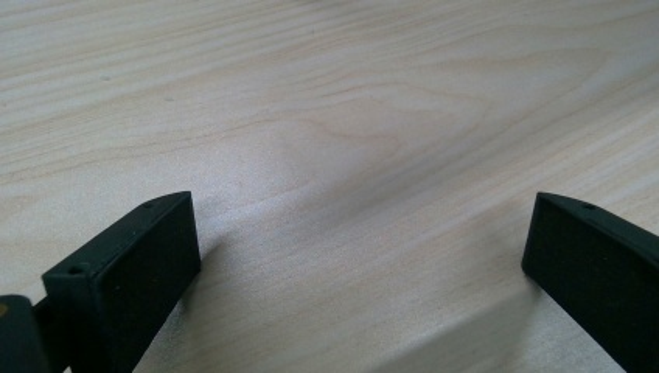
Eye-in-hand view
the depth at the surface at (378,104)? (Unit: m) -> ~0.156 m.
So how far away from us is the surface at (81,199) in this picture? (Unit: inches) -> ~5.2 in.
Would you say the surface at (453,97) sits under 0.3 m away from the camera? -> Yes.
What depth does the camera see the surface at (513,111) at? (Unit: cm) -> ~15.5 cm.
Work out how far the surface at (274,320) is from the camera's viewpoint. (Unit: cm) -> ~11.1 cm.
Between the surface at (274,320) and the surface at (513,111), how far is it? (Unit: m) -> ~0.138 m.
